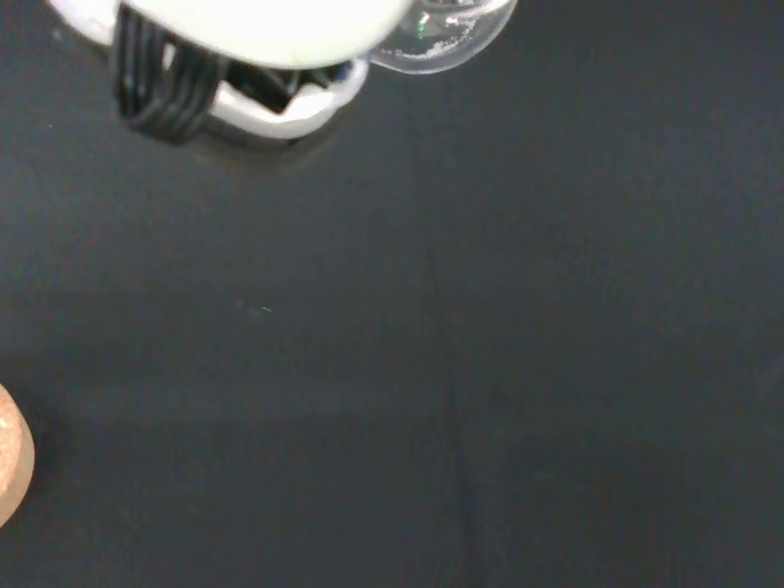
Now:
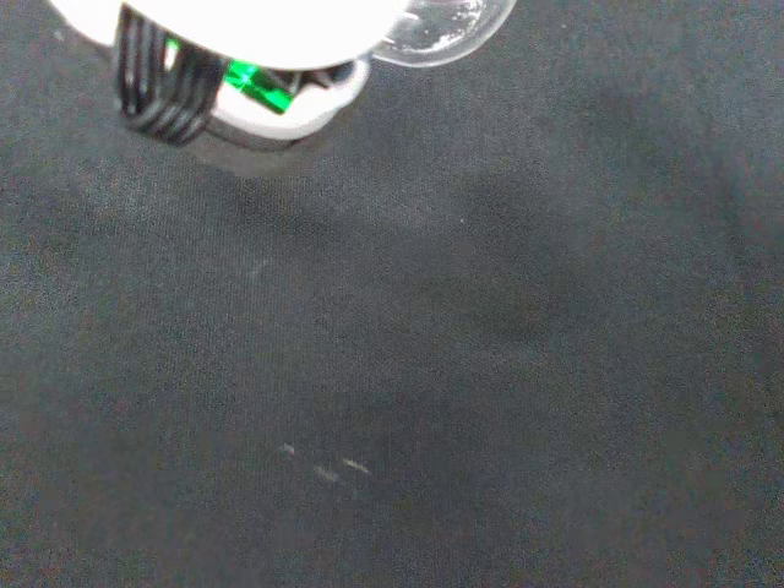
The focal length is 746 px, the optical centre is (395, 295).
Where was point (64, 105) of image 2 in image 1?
[140, 166]
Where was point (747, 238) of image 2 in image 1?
[438, 225]
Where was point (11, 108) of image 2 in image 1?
[117, 166]
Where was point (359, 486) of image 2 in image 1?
[271, 315]
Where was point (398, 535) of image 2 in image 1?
[287, 332]
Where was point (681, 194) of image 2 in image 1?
[411, 206]
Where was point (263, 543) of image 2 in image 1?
[234, 333]
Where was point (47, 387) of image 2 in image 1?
[143, 276]
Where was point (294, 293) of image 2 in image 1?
[243, 243]
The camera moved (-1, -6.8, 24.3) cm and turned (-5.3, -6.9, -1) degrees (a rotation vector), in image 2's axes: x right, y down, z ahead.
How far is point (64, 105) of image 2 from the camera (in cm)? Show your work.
Same point in image 1: (140, 166)
Lens distortion: small
Corrected for the turn = (140, 166) rotated by (5.3, 6.9, 1) degrees = (236, 95)
Parallax in x = 236 - 64 = 172 px
Pixels from centre = 236 - 395 = -159 px
Depth = (focal length * move right - pixels from centre * move ahead) / parallax = (746 * (-1) - (-159) * 24.3) / 172 = (-746 - (-3863.7)) / 172 = 3117.7 / 172 = 18.1 cm
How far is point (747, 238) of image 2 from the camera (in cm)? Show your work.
Same point in image 1: (438, 225)
Lens distortion: small
Corrected for the turn = (438, 225) rotated by (5.3, 6.9, 1) degrees = (532, 155)
Parallax in x = 532 - 747 = -215 px
Pixels from centre = 532 - 395 = 137 px
Depth = (focal length * move right - pixels from centre * move ahead) / parallax = (746 * (-1) - 137 * 24.3) / (-215) = (-746 - 3329.1) / (-215) = -4075.1 / (-215) = 19.0 cm
